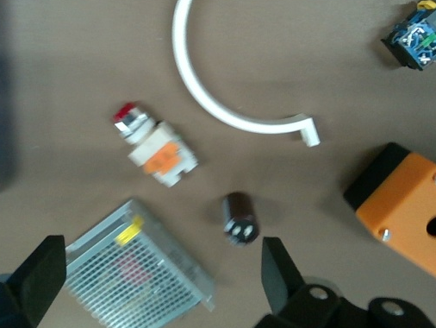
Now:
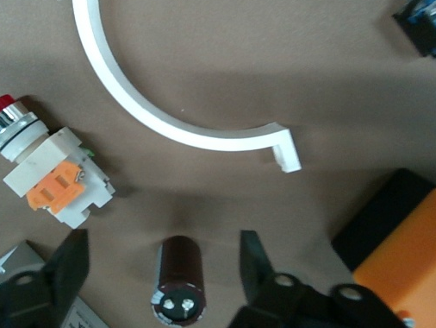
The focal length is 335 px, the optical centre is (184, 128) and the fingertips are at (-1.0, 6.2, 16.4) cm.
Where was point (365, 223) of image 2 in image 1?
[365, 179]
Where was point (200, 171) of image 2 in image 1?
[251, 146]
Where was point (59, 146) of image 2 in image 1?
[165, 133]
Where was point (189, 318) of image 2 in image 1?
[248, 240]
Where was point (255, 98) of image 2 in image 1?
[288, 98]
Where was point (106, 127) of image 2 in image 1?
[188, 119]
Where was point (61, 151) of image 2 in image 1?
[167, 136]
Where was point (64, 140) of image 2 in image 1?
[166, 129]
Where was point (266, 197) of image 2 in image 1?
[296, 163]
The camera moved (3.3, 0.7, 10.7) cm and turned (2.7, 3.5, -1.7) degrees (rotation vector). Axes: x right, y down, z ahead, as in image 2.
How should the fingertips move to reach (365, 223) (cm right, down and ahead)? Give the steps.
Match in image 1: (365, 179)
Lens distortion: small
Without the rotation = (365, 179) rotated by (-2.7, -3.5, 1.7) degrees = (339, 198)
Shift in x = 339 - 365 = -26 px
Pixels from centre = 339 - 184 = 155 px
Depth = (focal length * move right - pixels from centre * move ahead) / shift = (335 * 3.3 - 155 * 10.7) / (-26) = (1105.5 - 1658.5) / (-26) = -553 / (-26) = 21.3 cm
Right of the camera = (x - centre x) * depth / focal length = (365 - 184) * 21.3 / 335 = 11.5 cm
Down from the camera = (y - centre y) * depth / focal length = (223 - 128) * 21.3 / 335 = 6.0 cm
Offset = (right, down, depth) - fingertips = (11.5, 6.0, 21.3) - (-1.0, 6.2, 16.4) = (12.5, -0.2, 4.9) cm
Between the fingers? no
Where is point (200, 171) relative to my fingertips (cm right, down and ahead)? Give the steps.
Match in image 1: (251, 146)
Lens distortion: small
Without the rotation = (251, 146) rotated by (-2.7, -3.5, 1.7) degrees = (229, 163)
Shift in x = 229 - 200 = 29 px
Pixels from centre = 229 - 184 = 45 px
Depth = (focal length * move right - pixels from centre * move ahead) / shift = (335 * 3.3 - 45 * 10.7) / 29 = (1105.5 - 481.5) / 29 = 624 / 29 = 21.5 cm
Right of the camera = (x - centre x) * depth / focal length = (200 - 184) * 21.5 / 335 = 1.0 cm
Down from the camera = (y - centre y) * depth / focal length = (171 - 128) * 21.5 / 335 = 2.8 cm
Offset = (right, down, depth) - fingertips = (1.0, 2.8, 21.5) - (-1.0, 6.2, 16.4) = (2.0, -3.4, 5.1) cm
Between the fingers? no
